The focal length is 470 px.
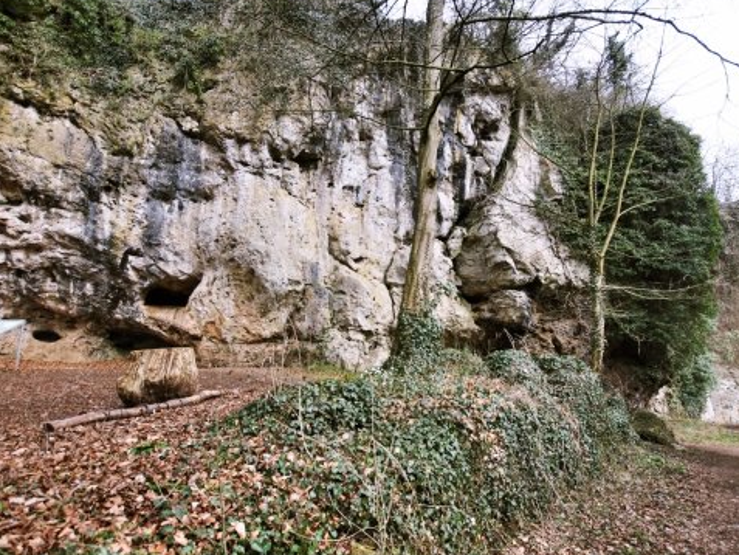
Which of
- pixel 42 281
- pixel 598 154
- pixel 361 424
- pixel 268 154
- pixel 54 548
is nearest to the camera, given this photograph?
pixel 54 548

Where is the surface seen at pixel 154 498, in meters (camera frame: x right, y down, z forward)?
(-1.53, 1.57, 3.36)

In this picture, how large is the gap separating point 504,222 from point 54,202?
12139 mm

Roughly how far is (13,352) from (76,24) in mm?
8073

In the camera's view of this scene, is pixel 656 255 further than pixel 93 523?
Yes

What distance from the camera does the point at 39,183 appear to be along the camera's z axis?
10596 mm

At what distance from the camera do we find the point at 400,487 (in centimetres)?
427

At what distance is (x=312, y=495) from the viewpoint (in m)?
3.73

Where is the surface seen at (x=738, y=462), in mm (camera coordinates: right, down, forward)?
(9056, 4546, 11269)

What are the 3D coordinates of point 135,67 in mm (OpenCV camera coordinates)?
(-6088, -5470, 12319)

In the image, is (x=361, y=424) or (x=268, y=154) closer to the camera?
(x=361, y=424)

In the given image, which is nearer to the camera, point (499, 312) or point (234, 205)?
point (234, 205)

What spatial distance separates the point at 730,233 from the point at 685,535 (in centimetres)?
1998

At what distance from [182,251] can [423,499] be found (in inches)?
372

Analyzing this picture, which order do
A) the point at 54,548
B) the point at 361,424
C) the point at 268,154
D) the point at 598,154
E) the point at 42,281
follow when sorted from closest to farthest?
the point at 54,548 < the point at 361,424 < the point at 42,281 < the point at 268,154 < the point at 598,154

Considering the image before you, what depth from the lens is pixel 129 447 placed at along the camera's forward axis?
4.54 metres

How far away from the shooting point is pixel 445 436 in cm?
512

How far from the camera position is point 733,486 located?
8.84 metres

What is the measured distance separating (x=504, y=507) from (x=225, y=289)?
8.87m

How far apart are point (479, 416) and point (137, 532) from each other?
3875 mm

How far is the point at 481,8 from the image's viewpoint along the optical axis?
5329 mm

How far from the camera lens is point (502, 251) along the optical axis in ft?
47.3

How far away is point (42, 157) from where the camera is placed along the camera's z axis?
10650mm
